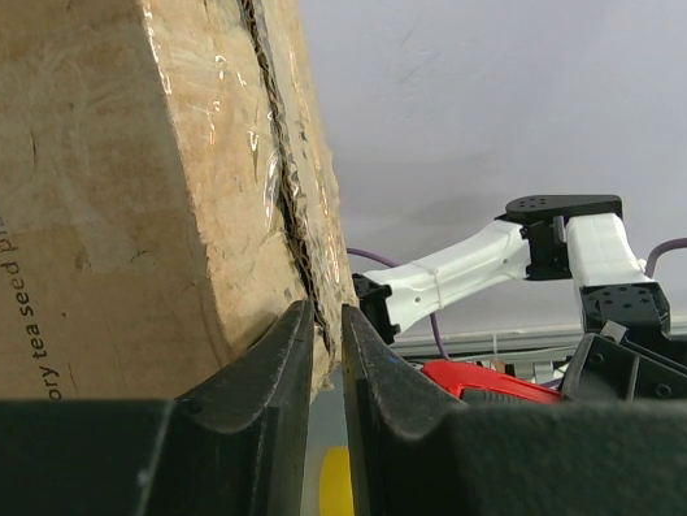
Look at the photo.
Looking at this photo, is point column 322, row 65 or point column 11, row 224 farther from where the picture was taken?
point column 322, row 65
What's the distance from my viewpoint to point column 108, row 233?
12.2 cm
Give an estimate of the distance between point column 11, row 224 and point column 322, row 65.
64.9 cm
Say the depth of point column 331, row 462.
71.8 cm
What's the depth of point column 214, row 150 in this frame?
12.6 cm
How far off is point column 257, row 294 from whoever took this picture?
13.9 cm
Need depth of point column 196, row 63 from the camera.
12.2 cm
